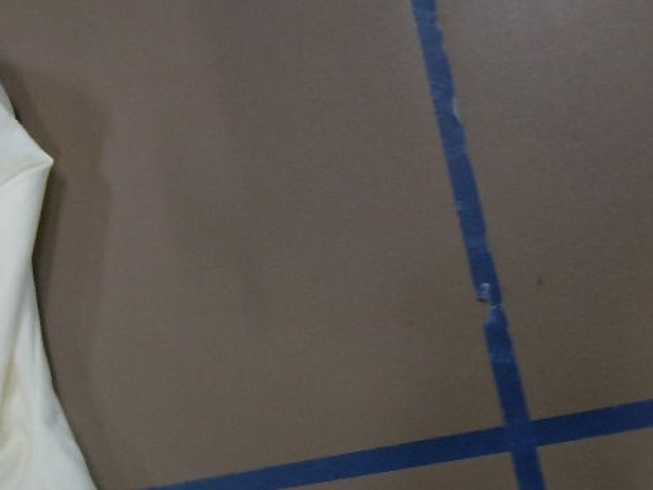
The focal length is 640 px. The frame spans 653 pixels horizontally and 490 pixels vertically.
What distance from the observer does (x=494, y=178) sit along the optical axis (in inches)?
10.09

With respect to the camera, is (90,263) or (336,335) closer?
(336,335)

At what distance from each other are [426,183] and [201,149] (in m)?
0.107

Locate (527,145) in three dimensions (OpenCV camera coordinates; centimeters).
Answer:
(8.2, -4.1, 25.3)

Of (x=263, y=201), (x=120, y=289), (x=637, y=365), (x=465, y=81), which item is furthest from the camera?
(x=120, y=289)

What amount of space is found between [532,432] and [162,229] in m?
0.185

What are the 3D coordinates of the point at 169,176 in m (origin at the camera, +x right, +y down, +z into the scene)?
(-0.073, -0.032, 0.302)

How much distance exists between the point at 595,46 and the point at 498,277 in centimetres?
10.1

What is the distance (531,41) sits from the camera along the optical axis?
0.254m

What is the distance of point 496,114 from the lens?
0.844 ft

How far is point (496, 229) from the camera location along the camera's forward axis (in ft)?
0.836

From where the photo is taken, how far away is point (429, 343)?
10.26 inches

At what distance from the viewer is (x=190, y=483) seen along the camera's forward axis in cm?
29.0

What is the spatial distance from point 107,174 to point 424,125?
0.154 meters

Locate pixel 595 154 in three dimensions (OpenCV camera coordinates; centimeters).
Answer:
(10.7, -3.6, 24.5)

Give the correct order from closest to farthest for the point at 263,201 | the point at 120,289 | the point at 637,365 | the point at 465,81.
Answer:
the point at 637,365, the point at 465,81, the point at 263,201, the point at 120,289

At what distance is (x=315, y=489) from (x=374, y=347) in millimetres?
65

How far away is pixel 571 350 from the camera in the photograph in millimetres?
244

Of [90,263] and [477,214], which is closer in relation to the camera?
[477,214]

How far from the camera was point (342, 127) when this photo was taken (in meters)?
0.277

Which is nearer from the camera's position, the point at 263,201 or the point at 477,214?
the point at 477,214

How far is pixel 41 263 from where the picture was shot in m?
0.322

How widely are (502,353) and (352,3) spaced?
0.164m
